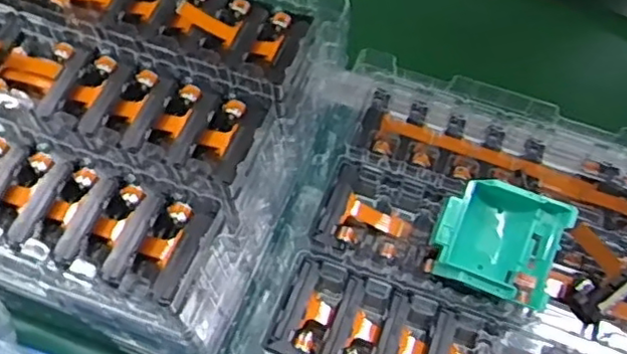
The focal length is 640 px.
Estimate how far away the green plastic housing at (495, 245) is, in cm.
44.1
